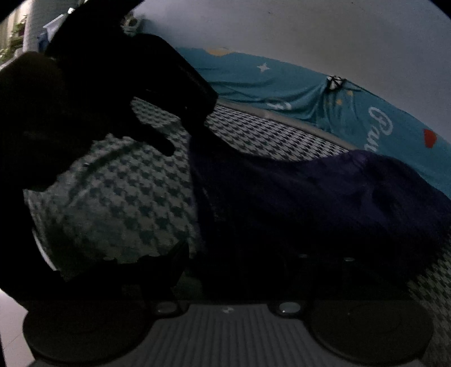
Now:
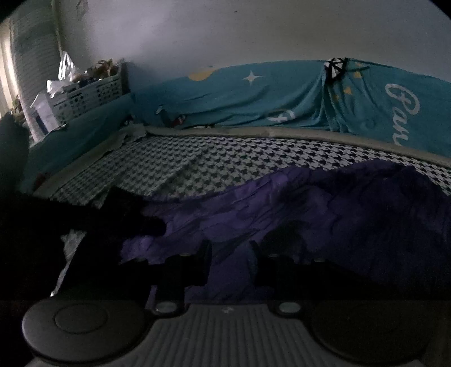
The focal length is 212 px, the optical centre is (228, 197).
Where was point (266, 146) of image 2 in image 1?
[260, 123]
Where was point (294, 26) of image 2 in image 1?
[312, 42]
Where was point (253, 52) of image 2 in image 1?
[269, 49]
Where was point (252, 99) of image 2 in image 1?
[258, 85]
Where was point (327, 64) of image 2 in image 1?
[329, 78]
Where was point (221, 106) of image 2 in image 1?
[228, 82]
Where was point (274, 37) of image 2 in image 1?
[292, 44]
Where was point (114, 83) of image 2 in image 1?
[128, 33]
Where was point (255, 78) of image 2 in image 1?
[267, 69]
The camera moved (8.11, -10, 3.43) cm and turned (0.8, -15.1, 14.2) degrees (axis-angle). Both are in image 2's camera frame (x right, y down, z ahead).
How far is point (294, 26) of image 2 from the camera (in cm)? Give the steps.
In image 1: (312, 42)
Lens distortion: too large to triangulate
Estimated depth ≈ 37.5 cm
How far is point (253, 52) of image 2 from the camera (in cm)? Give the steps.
In image 1: (269, 49)
Lens distortion: too large to triangulate
Estimated depth ≈ 47.5 cm
